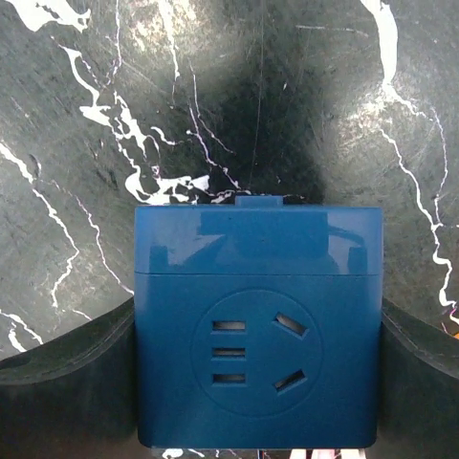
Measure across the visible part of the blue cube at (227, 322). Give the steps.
True size ≈ 5.9 cm
Opposite edges: (136, 322), (380, 322)
Apparent size = 380 - 136 = 244 px
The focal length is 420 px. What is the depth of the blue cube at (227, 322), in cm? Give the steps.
Depth = focal length · true size / apparent size = 420 · 5.9 / 244 = 10.2 cm
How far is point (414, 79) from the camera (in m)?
0.140
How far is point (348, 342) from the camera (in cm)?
10.2
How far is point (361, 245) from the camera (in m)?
0.101
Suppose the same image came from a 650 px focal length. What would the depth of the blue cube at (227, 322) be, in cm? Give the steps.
Depth = focal length · true size / apparent size = 650 · 5.9 / 244 = 15.7 cm
